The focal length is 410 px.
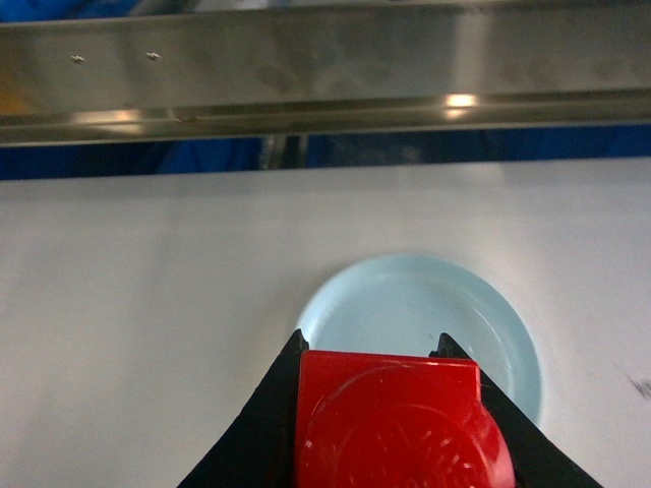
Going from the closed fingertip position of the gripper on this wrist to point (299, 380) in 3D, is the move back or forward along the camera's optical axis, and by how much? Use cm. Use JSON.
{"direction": "back", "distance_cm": 3.1}

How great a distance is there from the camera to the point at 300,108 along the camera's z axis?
0.324 meters

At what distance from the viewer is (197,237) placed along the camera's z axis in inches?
15.49

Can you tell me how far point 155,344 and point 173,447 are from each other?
0.279 feet

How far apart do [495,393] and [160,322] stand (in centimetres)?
32.9

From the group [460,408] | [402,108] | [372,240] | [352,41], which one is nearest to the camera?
[460,408]

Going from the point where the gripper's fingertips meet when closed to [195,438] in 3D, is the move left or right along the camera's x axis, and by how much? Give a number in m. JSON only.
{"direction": "left", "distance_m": 0.110}

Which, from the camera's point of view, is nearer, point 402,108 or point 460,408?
point 460,408

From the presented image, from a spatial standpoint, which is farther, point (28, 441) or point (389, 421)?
point (28, 441)

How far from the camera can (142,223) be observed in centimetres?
40.7

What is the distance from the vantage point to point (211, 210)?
41.0 cm

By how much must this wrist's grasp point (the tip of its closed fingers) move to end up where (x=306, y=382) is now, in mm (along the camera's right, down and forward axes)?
(-14, 0, -32)

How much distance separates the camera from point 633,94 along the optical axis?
1.040 ft

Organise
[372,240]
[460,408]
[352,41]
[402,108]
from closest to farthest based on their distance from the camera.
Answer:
[460,408]
[352,41]
[402,108]
[372,240]

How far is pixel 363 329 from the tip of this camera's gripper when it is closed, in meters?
0.232

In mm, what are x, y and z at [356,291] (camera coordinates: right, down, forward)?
(19, 33, 346)

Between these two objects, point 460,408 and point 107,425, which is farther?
point 107,425

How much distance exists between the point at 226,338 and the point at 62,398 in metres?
0.134

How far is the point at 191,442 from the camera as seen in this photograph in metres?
0.295

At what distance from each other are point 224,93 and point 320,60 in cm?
8.0

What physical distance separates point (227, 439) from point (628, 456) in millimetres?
322

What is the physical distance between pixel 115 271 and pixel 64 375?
0.097 m

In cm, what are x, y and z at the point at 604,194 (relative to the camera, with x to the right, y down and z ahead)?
(26.5, -5.6, 39.8)

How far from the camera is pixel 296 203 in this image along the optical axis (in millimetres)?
409

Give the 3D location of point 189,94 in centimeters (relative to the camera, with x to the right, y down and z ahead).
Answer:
(-11.1, -12.2, 31.2)

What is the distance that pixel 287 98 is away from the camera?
31.4 cm

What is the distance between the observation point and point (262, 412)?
0.066 m
